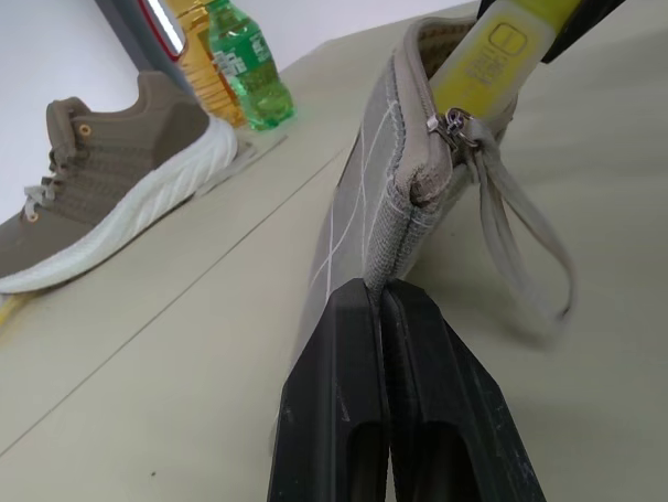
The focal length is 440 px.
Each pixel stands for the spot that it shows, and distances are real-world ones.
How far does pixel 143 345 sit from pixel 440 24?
21.9 centimetres

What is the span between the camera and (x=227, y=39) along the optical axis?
44.7cm

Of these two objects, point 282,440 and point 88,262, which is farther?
point 88,262

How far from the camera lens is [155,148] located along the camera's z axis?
380mm

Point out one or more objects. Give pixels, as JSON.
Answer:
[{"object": "strap", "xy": [526, 248]}]

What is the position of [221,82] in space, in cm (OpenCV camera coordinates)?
(-13.7, -20.4, 52.5)

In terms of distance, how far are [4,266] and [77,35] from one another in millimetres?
634

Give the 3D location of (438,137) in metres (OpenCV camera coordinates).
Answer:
(0.020, -0.022, 0.085)

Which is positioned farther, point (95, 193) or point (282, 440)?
point (95, 193)

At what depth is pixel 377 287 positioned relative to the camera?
88mm

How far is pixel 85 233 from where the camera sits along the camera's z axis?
14.21 inches

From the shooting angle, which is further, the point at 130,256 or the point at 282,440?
the point at 130,256

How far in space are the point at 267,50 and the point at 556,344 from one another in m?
0.436

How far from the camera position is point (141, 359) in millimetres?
236

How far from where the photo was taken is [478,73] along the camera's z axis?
12.8 centimetres

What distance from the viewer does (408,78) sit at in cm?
10.5

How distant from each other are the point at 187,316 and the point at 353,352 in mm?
205

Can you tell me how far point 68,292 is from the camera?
353 millimetres
